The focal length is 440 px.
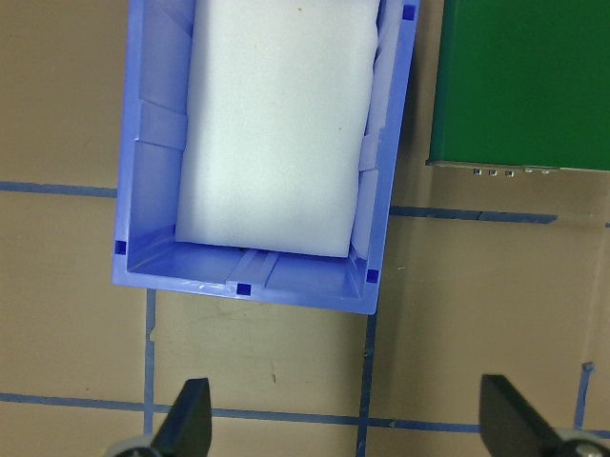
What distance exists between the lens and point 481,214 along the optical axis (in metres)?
0.460

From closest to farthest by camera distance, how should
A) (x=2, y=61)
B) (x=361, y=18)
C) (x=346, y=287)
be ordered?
(x=346, y=287) → (x=361, y=18) → (x=2, y=61)

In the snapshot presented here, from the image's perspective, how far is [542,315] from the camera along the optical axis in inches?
18.59

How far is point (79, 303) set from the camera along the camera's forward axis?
48.4 cm

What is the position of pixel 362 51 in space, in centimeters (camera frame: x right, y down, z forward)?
(5.0, -16.5, 40.9)

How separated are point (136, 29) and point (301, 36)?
0.152 m

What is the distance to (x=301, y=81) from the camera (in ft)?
1.356

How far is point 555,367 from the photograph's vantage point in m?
0.479

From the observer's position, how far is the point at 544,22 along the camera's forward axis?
1.210ft

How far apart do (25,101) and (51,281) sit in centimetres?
19.2

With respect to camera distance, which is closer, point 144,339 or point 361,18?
point 361,18

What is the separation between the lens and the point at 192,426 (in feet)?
0.394

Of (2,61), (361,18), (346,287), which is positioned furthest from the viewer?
(2,61)

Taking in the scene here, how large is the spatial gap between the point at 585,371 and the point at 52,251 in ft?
1.947

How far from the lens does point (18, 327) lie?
489 millimetres

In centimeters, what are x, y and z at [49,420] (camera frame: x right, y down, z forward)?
(-29.7, 22.0, 50.3)

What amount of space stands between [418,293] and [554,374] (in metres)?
0.175

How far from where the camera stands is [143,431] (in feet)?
1.646

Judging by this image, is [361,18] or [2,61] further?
[2,61]

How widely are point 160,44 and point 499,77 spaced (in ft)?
0.925

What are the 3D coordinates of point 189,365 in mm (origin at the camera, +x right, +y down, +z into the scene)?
(-133, 151, 490)

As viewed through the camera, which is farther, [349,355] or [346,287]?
[349,355]

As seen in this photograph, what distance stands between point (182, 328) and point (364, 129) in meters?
0.288
